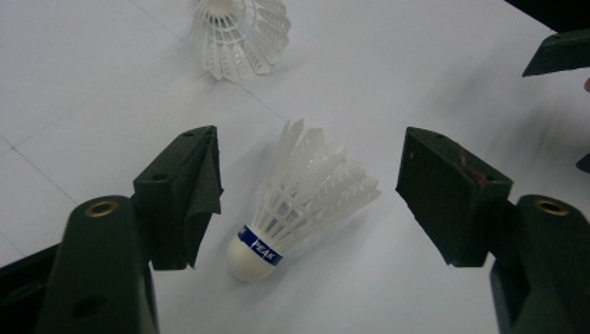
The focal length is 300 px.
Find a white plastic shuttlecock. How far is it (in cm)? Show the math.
Pixel: (240, 28)
Edge pixels: (195, 41), (287, 41)
Size in the image = 287 − 195 = 92 px
Real size ≈ 6.7 cm
Depth = focal length × real size ÷ size in the image = 300 × 6.7 ÷ 92 = 21.8 cm
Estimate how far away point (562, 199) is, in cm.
22.1
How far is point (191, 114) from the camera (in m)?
0.193
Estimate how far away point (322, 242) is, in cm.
17.6
